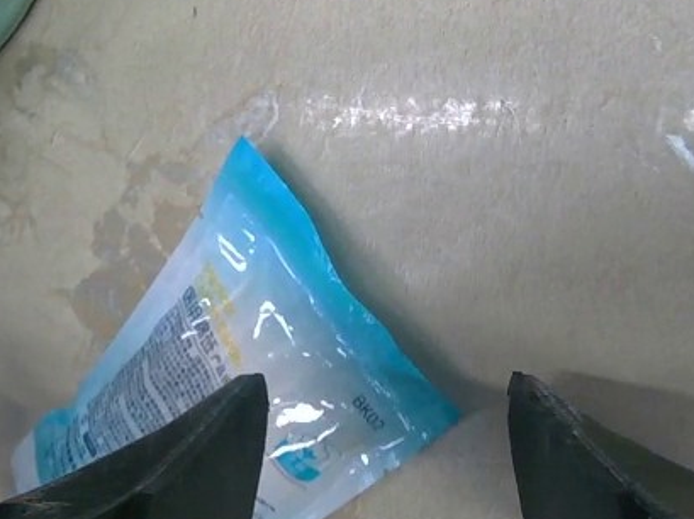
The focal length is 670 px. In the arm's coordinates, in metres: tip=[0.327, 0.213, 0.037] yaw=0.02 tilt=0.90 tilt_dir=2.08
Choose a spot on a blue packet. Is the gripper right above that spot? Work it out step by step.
Blue packet: at (250, 299)
Where the gripper would land: (421, 376)
Offset right in the image ≈ -0.053 m
Offset up in the image ≈ 0.017 m
Image right, in the arm's axes = (cos(yaw), sin(yaw)) = (cos(0.02), sin(0.02)) = (1.000, 0.020)
Image up, in the arm's axes = (-sin(yaw), cos(yaw)) = (-0.020, 1.000)
Move = offset right · image right + offset up · image up = -0.053 · (1.000, 0.020) + 0.017 · (-0.020, 1.000) = (-0.053, 0.016) m
New position = tip + move = (0.327, 0.213) + (-0.053, 0.016) = (0.274, 0.229) m
Length of the move = √((-0.053)² + 0.016²) = 0.055 m
Lined up (within 0.02 m)? 0.055 ≥ 0.02, so no
